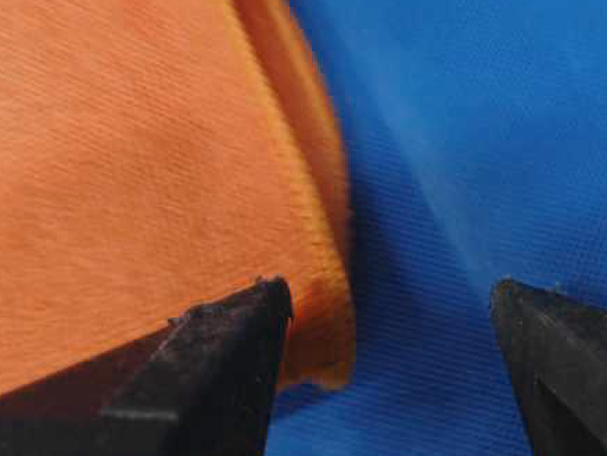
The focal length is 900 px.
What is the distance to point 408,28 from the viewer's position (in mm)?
190

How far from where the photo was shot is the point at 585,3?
184 millimetres

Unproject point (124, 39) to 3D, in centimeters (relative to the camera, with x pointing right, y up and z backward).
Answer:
(-3.9, 4.1, -20.0)

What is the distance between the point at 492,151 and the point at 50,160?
9.2 cm

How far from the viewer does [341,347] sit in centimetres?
17.6

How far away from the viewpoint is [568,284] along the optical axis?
176mm

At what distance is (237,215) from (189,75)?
0.033 m

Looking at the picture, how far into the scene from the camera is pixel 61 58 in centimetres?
20.0

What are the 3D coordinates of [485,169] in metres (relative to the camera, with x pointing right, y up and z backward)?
(0.037, 0.012, -0.182)

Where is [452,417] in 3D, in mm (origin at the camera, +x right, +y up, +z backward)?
(29, -38, -176)

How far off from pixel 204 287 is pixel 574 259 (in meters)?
0.075

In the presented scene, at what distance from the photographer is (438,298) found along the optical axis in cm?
18.1

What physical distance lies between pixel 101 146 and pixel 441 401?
0.088m

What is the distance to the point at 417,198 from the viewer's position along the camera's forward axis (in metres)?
0.185

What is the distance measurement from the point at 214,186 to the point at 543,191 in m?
0.068

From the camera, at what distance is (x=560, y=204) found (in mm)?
178

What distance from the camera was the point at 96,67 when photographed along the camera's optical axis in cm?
19.9

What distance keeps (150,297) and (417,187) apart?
5.9 centimetres
